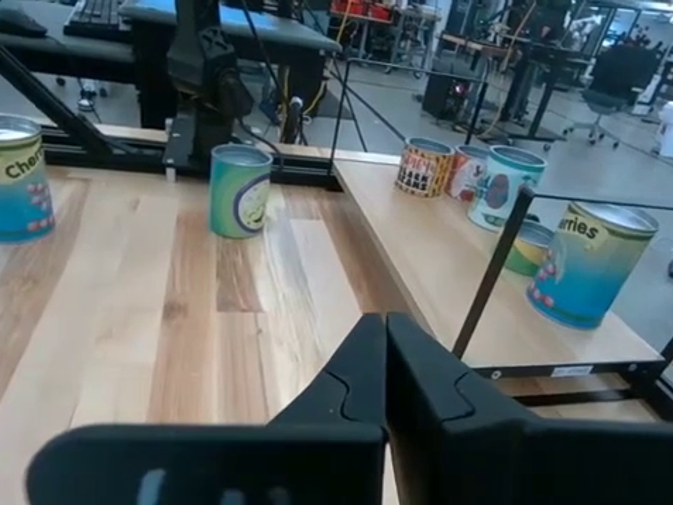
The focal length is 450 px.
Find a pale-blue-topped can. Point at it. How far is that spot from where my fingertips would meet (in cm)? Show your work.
Where the fingertips would meet: pixel (381, 333), depth ≈ 10.9 cm
Pale-blue-topped can: pixel (241, 162), depth ≈ 49.1 cm
Ahead = object depth - fingertip depth = 49.1 - 10.9 = 38.2 cm
Right of the fingertips ≈ -11.4 cm
Down from the fingertips ≈ -12.0 cm
Straight-line distance = √(ahead² + right² + down²) = √(38.2² + (-11.4)² + (-12.0)²) = 41.6 cm
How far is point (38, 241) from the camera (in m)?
0.435
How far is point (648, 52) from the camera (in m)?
4.380
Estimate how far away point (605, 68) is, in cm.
448.1
